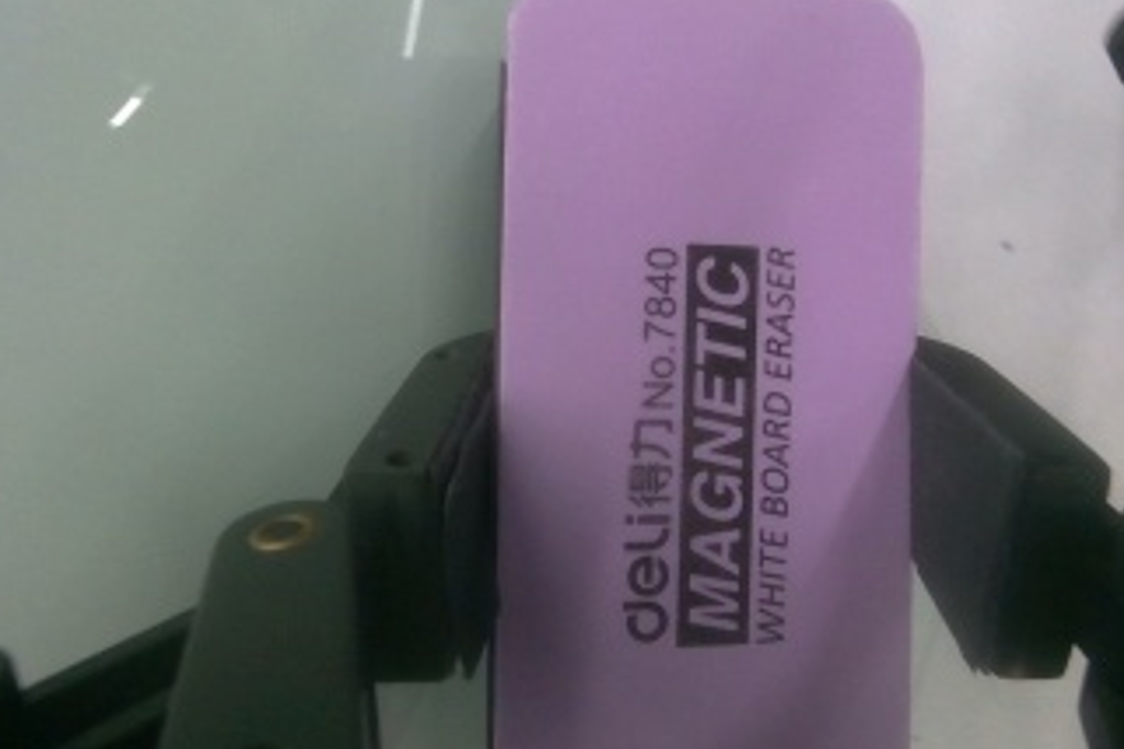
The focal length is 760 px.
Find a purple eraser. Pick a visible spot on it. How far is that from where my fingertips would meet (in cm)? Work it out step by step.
Where the fingertips would meet: at (684, 393), depth ≈ 11.4 cm
Purple eraser: at (709, 239), depth ≈ 8.2 cm
Forward = object depth - fingertip depth = 8.2 - 11.4 = -3.2 cm
Right of the fingertips ≈ 0.0 cm
Down from the fingertips ≈ -1.9 cm
Distance = sqrt(forward^2 + right^2 + down^2) = sqrt((-3.2)^2 + 0.0^2 + (-1.9)^2) = 3.7 cm
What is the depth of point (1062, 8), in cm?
32.7
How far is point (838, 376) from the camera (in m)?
0.082
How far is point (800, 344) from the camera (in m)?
0.081
